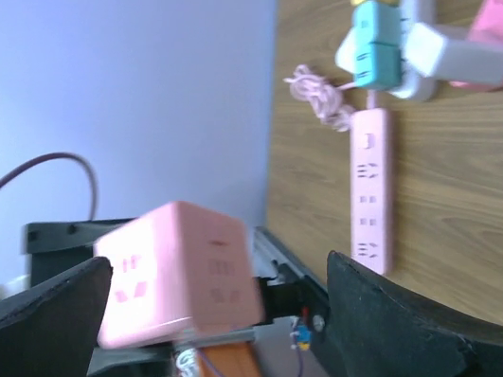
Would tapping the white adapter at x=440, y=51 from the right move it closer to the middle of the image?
Yes
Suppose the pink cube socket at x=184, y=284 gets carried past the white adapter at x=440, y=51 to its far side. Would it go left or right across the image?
Right
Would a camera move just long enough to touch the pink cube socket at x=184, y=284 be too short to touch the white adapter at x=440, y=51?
Yes
